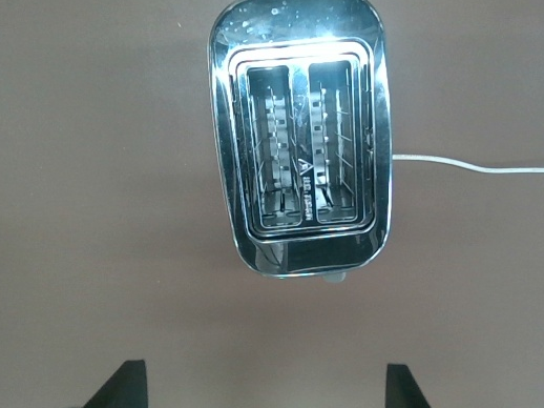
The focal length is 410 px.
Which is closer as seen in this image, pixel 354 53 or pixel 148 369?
pixel 354 53

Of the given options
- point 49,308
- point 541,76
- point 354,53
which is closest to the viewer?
point 354,53

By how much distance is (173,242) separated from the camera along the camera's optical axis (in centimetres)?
57.2

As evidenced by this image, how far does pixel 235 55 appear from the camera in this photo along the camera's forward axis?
1.113ft

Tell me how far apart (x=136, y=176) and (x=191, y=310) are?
0.680 feet

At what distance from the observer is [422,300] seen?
1.923ft

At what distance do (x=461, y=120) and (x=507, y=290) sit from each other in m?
0.27

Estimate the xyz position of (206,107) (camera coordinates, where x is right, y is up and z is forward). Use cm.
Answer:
(-8.3, 12.2, 52.8)

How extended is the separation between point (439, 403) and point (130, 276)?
0.53 meters

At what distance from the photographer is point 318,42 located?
33.4 centimetres

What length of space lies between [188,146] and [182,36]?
5.22 inches

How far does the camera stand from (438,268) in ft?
1.88

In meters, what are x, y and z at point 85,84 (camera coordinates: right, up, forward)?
(-0.231, 0.148, 0.525)

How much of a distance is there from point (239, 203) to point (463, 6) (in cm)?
37.8

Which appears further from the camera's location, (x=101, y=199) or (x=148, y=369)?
(x=148, y=369)

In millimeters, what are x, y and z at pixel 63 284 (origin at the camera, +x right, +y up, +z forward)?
(-297, -115, 589)

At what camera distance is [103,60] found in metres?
0.52

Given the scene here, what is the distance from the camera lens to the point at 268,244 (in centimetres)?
37.9

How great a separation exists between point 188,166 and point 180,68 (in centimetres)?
12.1

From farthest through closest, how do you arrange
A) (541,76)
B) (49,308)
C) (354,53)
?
(49,308) → (541,76) → (354,53)

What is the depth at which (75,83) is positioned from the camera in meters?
0.53

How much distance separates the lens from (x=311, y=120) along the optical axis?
1.190ft

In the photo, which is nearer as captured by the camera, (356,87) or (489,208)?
(356,87)
